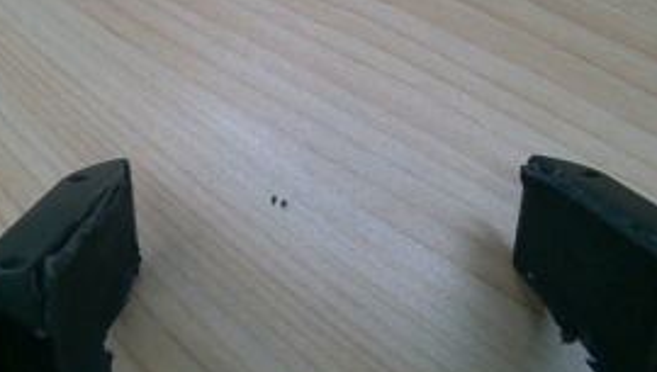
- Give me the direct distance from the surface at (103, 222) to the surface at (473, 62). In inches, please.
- 3.7 in
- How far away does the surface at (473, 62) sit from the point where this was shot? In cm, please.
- 13.0 cm
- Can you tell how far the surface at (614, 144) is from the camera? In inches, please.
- 4.8 in
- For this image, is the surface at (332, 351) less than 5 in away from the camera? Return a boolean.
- true
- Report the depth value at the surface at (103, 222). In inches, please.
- 2.9 in
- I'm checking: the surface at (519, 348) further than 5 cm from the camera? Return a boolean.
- true
